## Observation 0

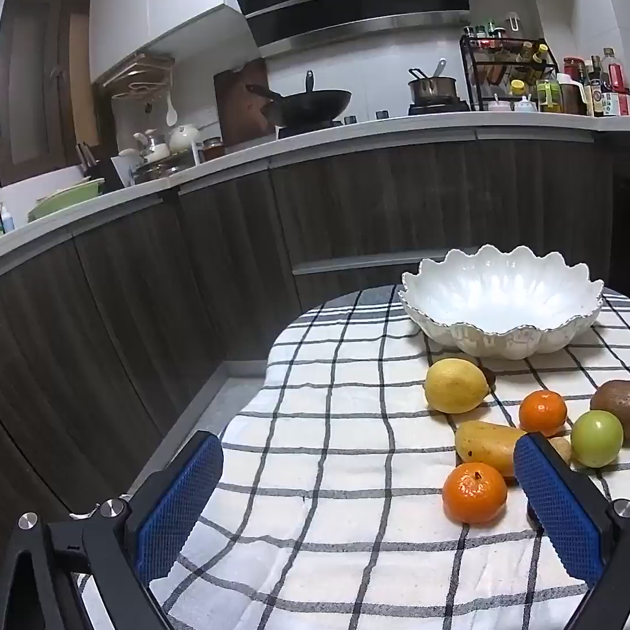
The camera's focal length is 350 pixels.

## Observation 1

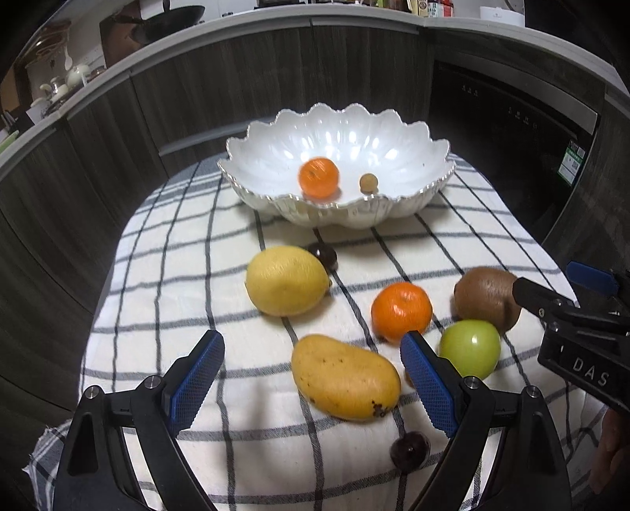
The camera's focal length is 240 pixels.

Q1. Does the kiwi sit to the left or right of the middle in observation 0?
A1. Right.

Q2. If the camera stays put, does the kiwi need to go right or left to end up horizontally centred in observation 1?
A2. Left.

